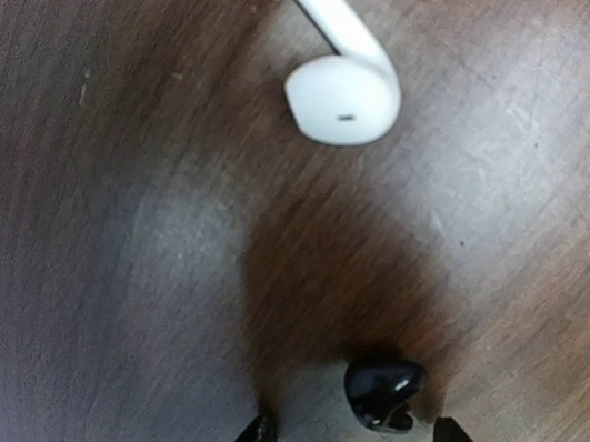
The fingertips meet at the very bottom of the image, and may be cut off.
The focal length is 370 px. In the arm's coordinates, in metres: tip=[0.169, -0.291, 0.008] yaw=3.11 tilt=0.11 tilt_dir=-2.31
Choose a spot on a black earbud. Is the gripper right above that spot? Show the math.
Black earbud: pixel (379, 385)
Spot straight below the gripper: (353, 429)
Error right in the picture ~ 0.005 m
Error up in the picture ~ 0.024 m
Picture right, in the arm's axes = (cos(yaw), sin(yaw)) = (cos(3.11), sin(3.11)) = (-1.000, 0.032)
Picture up, in the arm's axes = (-sin(yaw), cos(yaw)) = (-0.032, -1.000)
Move = error right * picture right + error up * picture up = 0.005 * (-1.000, 0.032) + 0.024 * (-0.032, -1.000) = (-0.006, -0.024) m
Target = tip + move = (0.169, -0.291) + (-0.006, -0.024) = (0.163, -0.315) m
Length of the move = sqrt((-0.006)**2 + (-0.024)**2) = 0.025 m
Lined up (within 0.02 m)? 0.025 >= 0.02, so no
